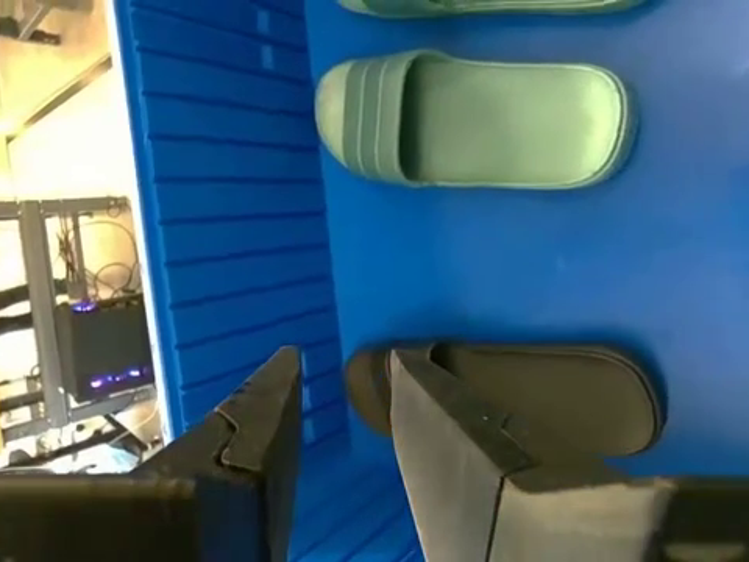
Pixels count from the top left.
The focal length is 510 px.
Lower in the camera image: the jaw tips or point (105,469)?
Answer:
point (105,469)
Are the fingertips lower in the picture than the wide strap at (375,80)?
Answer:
yep
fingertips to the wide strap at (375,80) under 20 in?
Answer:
yep
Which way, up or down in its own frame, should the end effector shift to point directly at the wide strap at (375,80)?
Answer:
up
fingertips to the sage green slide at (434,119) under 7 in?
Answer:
nope
